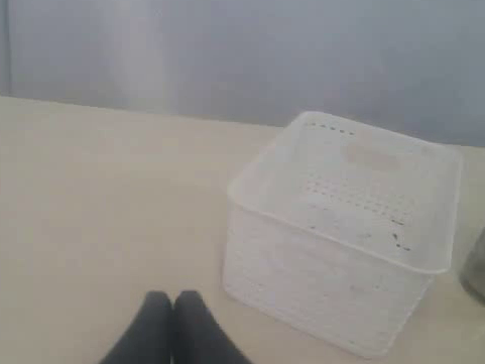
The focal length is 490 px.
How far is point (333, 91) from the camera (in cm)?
74.1
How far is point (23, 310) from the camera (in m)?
0.35
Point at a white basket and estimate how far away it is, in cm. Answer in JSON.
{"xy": [343, 228], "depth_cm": 47.6}
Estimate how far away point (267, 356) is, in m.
0.34
